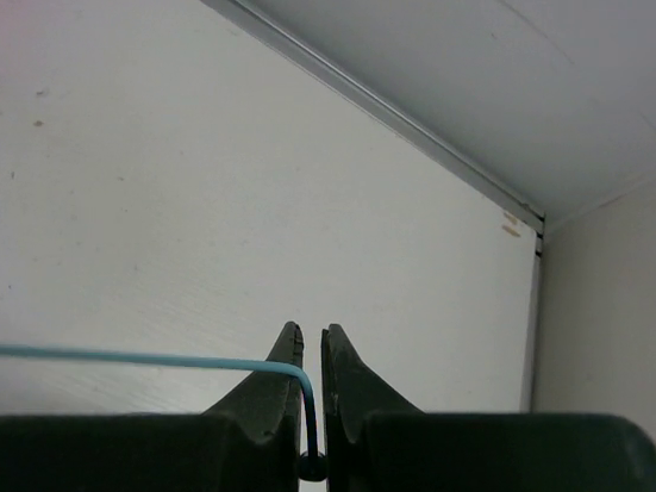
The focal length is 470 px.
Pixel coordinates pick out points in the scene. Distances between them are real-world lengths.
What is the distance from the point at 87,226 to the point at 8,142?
0.267 ft

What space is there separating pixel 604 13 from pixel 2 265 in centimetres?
55.6

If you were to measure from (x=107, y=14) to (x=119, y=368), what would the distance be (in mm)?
304

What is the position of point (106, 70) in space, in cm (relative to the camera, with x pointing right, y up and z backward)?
(-18.6, 14.7, -39.1)

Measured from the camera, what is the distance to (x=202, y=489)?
0.03m

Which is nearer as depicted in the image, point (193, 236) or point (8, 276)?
point (8, 276)

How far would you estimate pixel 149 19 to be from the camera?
1.403 ft

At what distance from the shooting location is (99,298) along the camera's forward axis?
1.090ft

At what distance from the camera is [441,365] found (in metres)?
0.47

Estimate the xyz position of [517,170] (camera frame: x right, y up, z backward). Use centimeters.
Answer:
(25.5, 10.1, -63.6)

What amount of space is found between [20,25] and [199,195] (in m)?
0.19

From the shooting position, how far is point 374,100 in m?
0.56

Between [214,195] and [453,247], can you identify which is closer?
[214,195]

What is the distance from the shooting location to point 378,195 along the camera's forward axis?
502mm

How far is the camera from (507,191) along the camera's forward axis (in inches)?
25.31

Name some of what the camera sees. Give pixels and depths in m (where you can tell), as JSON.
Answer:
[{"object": "metal rail", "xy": [361, 97], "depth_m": 0.542}, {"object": "thin light-blue cable", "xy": [112, 356]}]

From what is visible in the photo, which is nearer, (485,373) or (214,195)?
(214,195)

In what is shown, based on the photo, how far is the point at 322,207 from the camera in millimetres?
459
